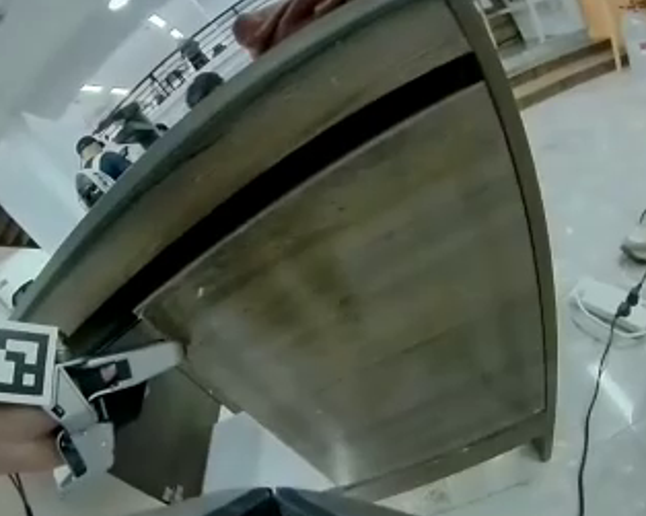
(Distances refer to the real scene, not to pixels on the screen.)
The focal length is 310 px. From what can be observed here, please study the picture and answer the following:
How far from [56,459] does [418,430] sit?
45.9 cm

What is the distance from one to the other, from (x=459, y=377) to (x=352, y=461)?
22.4 cm

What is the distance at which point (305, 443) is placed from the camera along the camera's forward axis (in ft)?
1.27

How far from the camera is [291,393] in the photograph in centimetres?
33.9

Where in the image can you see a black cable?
[589, 420]

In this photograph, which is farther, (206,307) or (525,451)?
(525,451)

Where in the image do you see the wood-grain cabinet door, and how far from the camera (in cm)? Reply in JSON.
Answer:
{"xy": [373, 305], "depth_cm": 29.6}

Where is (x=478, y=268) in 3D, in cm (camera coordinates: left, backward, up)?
(-14.9, -29.1, -0.5)

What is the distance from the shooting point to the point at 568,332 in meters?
0.68

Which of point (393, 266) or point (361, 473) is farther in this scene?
point (361, 473)

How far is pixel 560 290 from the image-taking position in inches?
30.90

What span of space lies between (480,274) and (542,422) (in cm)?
37.4

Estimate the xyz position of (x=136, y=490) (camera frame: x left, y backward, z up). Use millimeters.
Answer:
(346, -406, -421)

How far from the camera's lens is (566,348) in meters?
0.65

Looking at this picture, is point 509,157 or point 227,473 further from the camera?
point 227,473

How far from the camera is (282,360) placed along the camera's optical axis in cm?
31.6

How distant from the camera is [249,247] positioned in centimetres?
25.8

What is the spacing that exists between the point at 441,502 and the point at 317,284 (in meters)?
0.59

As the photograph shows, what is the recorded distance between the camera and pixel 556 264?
0.87 m
